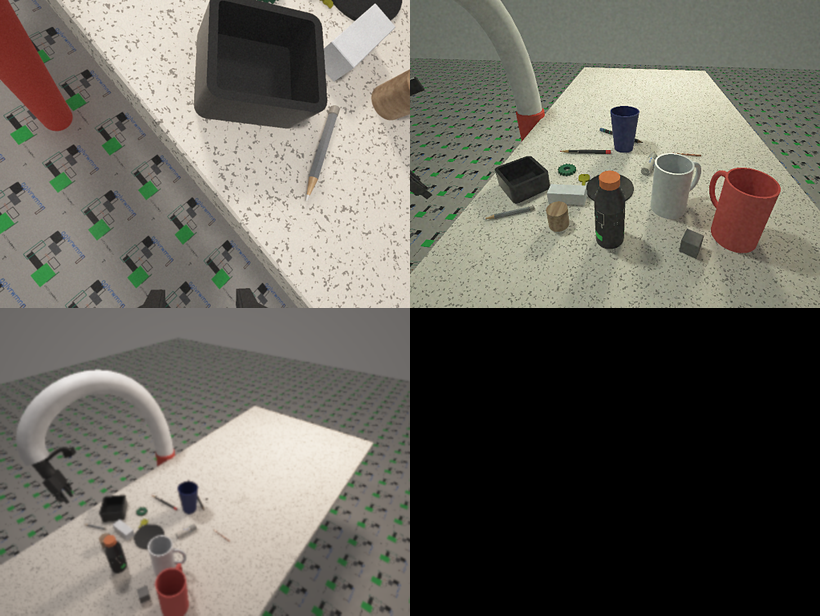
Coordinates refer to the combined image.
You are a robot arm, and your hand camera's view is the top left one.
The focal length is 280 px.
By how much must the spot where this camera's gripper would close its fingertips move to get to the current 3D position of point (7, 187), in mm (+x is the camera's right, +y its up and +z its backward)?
(-565, -19, -652)

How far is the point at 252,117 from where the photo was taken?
210mm

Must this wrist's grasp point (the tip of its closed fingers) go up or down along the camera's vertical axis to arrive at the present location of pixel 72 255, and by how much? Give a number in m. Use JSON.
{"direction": "down", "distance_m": 0.215}

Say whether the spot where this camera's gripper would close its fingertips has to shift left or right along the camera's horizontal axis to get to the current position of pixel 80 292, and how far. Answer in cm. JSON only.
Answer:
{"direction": "left", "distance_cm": 35.0}

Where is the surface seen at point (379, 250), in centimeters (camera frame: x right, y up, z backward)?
(14.4, -8.0, -23.1)

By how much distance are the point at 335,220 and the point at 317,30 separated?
150mm

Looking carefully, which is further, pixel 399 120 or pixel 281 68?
pixel 399 120

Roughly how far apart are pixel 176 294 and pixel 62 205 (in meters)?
0.433

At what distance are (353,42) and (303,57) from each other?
52mm

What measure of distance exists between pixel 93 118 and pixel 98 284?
1.653 ft

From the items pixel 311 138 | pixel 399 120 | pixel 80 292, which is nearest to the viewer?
pixel 311 138

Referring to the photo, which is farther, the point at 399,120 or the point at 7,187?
the point at 7,187

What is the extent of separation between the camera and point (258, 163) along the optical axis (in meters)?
0.220

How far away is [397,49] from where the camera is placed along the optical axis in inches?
11.30

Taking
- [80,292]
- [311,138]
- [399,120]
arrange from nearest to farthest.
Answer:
[311,138] → [399,120] → [80,292]

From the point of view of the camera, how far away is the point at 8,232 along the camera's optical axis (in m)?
0.782

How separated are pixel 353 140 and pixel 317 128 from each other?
3.6 centimetres

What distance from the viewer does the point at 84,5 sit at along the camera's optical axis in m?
0.212

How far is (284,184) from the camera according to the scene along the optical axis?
22.2cm

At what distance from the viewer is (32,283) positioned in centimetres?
77.1

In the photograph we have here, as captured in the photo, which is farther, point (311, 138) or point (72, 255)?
point (72, 255)

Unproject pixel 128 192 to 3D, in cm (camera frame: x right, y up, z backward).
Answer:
(-24.2, -12.2, -88.5)

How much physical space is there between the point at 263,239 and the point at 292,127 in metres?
0.093

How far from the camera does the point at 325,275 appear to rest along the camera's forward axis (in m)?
0.215

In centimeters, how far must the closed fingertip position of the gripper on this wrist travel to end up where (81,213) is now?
78.4

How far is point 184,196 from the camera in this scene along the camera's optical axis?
926 mm

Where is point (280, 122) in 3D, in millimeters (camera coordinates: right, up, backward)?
(59, 25, -219)
